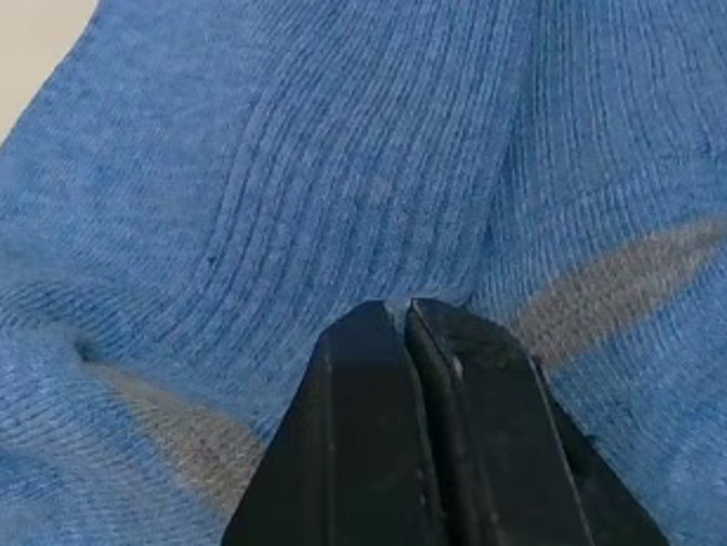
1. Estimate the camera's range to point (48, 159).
0.131 m.
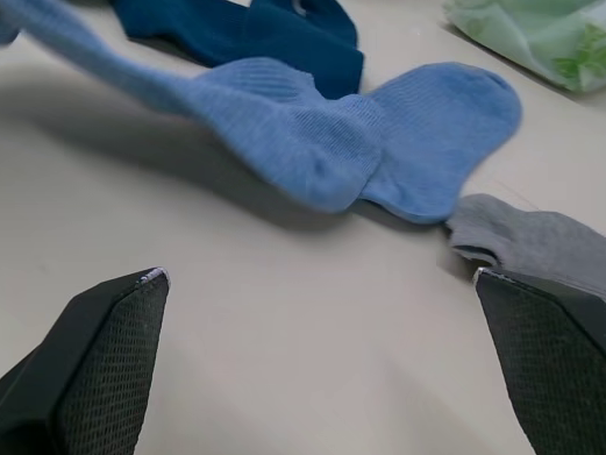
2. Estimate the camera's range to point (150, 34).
0.263 m.
